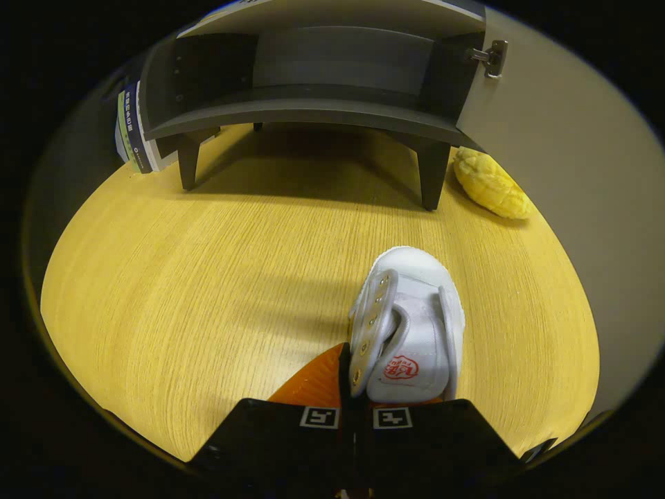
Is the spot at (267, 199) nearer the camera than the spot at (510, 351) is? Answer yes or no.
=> no
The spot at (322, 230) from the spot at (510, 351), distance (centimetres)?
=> roughly 23.1cm
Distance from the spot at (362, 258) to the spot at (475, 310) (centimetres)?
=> roughly 12.1cm
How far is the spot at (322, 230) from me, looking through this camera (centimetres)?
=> roughly 22.9cm
